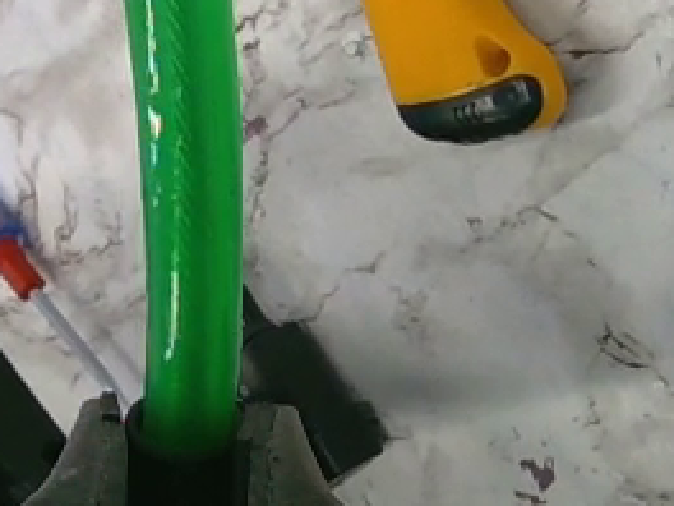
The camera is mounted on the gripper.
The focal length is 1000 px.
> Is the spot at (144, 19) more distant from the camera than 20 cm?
No.
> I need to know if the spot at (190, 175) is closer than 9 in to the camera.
Yes.
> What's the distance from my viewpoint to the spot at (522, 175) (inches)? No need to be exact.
Roughly 10 in.
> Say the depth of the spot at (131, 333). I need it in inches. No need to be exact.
Roughly 15 in.
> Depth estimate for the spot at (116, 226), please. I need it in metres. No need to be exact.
Roughly 0.36 m.
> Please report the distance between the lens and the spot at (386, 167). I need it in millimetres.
Roughly 270 mm.
